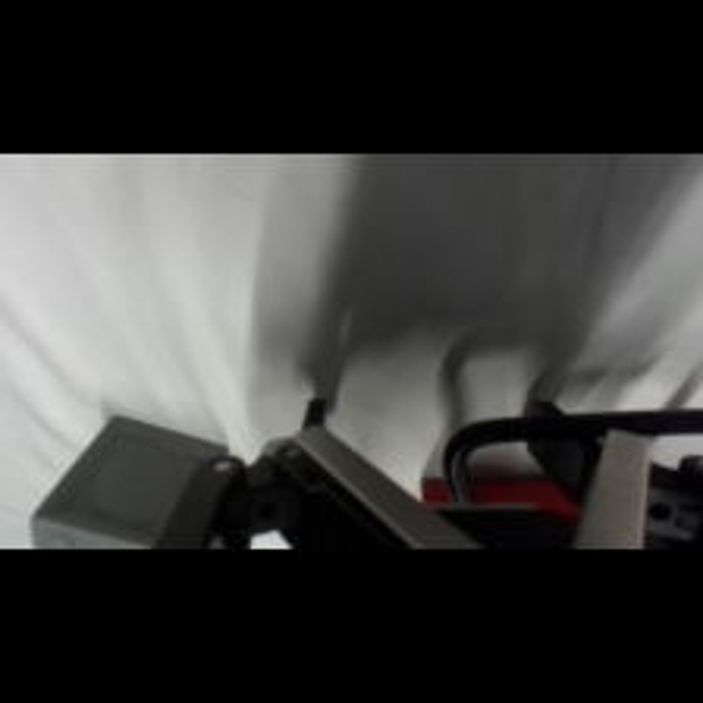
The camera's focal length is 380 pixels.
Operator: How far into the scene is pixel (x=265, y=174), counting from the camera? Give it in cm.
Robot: 11.7
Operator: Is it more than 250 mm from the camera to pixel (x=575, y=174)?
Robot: No
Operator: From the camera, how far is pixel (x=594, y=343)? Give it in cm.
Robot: 14.4
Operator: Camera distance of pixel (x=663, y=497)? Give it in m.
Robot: 0.100
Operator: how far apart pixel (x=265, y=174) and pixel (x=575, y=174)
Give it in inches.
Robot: 3.7
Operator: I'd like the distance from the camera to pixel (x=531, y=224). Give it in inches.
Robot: 4.8
